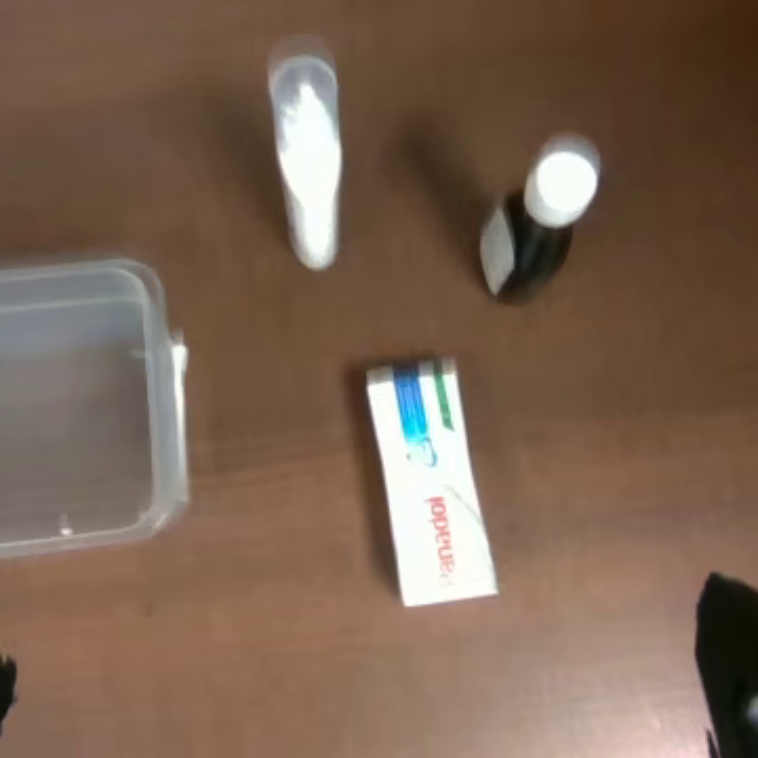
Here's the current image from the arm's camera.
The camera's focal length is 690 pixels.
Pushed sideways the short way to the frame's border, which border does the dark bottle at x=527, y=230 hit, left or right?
right
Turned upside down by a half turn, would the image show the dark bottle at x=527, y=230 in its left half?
yes
